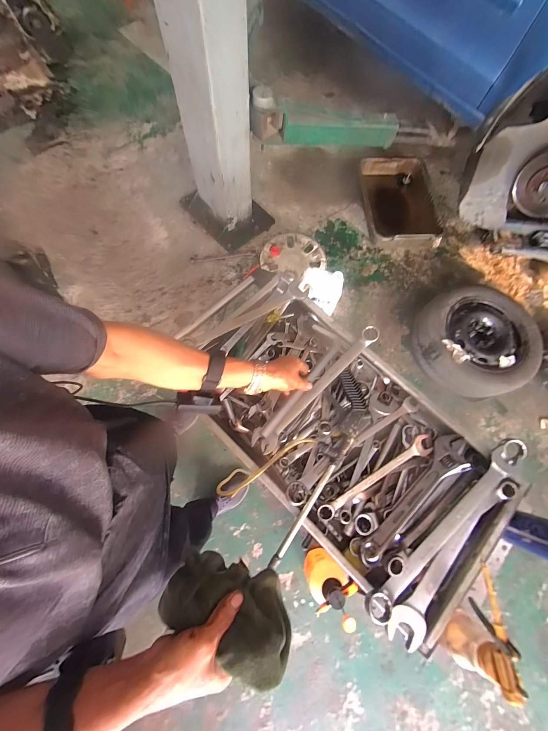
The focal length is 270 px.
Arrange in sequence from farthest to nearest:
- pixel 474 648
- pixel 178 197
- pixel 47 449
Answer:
pixel 178 197 > pixel 474 648 > pixel 47 449

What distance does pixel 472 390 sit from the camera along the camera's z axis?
1.220m

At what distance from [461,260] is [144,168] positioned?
6.229 feet

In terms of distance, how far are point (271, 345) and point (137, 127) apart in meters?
1.962

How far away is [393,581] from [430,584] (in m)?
0.077

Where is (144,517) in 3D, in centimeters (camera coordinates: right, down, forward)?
(-18.1, 21.4, 38.9)

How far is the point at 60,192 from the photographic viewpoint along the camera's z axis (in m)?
1.527

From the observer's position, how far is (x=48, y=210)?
1.521m

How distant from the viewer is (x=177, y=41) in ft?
3.187

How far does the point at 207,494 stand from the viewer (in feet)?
3.601

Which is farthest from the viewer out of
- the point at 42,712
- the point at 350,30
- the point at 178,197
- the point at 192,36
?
the point at 178,197

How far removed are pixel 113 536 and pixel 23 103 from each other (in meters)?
2.185

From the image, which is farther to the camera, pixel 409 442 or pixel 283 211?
pixel 283 211

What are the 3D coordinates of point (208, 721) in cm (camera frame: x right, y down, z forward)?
(-21.6, 119.7, 92.8)

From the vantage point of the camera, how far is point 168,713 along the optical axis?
0.961 meters

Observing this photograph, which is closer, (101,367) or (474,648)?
(101,367)

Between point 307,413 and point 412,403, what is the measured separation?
22.6cm

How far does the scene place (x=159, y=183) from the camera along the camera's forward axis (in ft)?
5.273

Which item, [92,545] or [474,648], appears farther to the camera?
[474,648]

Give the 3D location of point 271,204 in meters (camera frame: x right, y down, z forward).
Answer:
(-0.009, -0.986, 1.671)

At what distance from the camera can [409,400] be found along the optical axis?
1.884 ft

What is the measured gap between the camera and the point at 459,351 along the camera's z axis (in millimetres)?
1159

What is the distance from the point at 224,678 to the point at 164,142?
2305 mm
